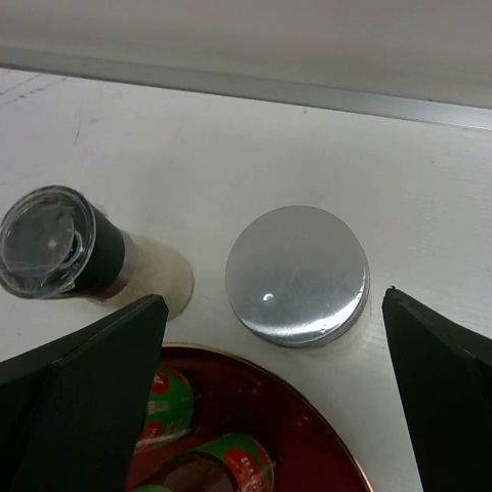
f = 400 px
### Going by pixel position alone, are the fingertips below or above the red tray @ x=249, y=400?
above

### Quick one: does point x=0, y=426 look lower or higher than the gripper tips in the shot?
lower

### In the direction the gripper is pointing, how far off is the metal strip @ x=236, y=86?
about 11.2 in

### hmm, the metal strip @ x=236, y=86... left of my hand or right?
left

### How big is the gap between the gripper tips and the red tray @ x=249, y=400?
about 6.6 in

